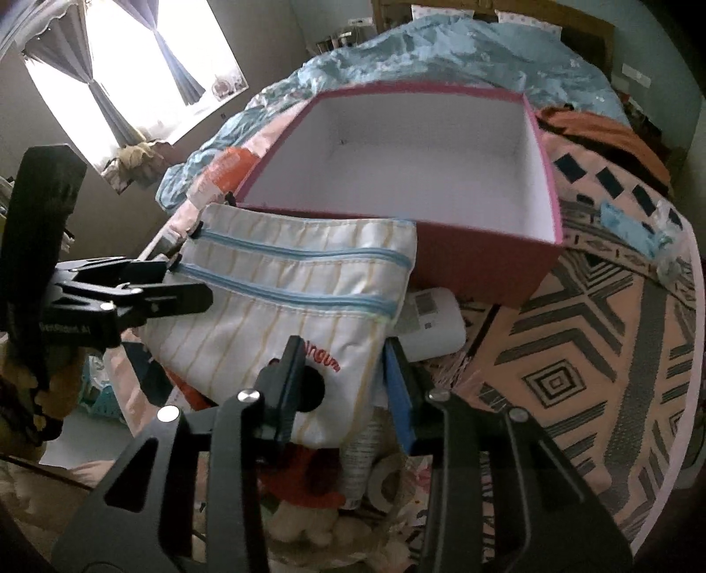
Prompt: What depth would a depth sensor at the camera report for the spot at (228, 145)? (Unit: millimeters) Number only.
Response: 810

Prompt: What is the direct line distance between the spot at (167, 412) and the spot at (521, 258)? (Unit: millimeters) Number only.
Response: 203

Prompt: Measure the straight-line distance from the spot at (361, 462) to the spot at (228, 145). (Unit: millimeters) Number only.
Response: 969

